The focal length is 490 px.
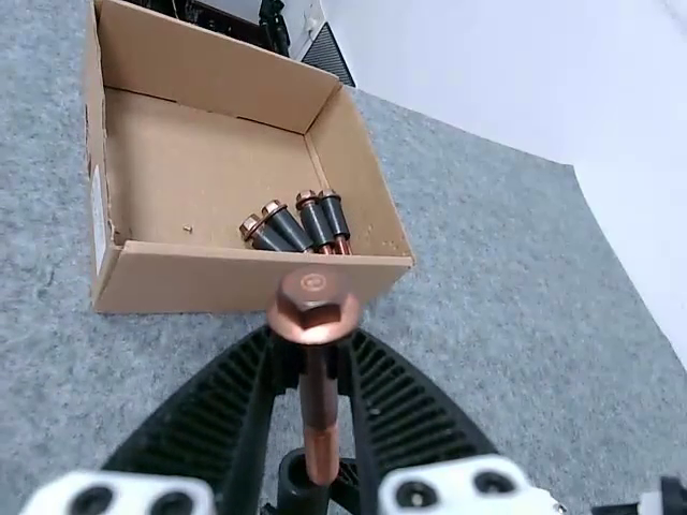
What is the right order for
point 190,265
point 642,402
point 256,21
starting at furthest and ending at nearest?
1. point 256,21
2. point 642,402
3. point 190,265

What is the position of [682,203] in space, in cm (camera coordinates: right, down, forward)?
(41.8, -5.5, 58.0)

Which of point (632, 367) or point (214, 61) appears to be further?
point (632, 367)

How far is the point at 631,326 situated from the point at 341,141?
1.267 feet

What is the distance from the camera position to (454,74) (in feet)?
2.77

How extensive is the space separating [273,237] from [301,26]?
1.01 metres

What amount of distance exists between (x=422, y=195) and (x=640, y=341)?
285 millimetres

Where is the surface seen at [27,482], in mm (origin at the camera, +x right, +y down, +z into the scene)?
(-131, 101, 210)

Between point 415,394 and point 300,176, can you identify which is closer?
point 415,394

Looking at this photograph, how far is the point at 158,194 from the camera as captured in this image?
0.34 meters

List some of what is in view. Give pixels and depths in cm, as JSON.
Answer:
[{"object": "copper bolt", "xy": [313, 354], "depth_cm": 11.5}, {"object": "cardboard box", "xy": [204, 274], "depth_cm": 25.5}]

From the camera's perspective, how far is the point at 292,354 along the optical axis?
118mm

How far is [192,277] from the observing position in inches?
10.06

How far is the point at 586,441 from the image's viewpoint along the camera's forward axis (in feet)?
1.28

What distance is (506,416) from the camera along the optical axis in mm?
366

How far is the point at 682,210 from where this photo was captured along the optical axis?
0.58 meters

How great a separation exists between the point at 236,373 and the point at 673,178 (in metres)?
0.66

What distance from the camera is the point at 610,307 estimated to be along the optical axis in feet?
1.76
